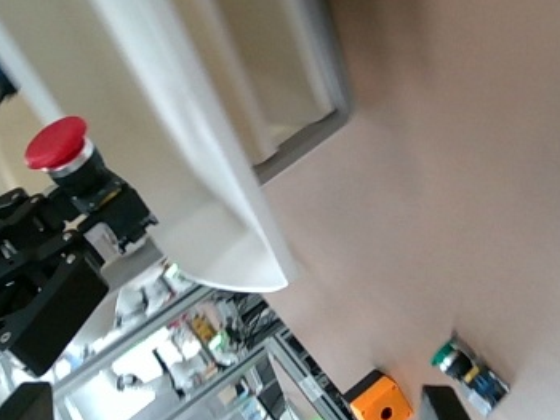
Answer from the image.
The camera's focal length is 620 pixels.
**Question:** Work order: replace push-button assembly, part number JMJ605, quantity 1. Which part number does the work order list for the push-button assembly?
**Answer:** The work order lists part number JMJ605.

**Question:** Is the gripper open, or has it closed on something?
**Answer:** It looks closed around the dark body of a push button.

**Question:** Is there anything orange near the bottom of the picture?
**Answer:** Yes, there is an orange object with a dark hole in it near the bottom edge.

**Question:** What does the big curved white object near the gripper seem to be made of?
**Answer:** It seems to be made of smooth plastic.

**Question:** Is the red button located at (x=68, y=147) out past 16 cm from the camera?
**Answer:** Yes.

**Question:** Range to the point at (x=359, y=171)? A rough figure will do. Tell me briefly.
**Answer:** Roughly 62 cm.

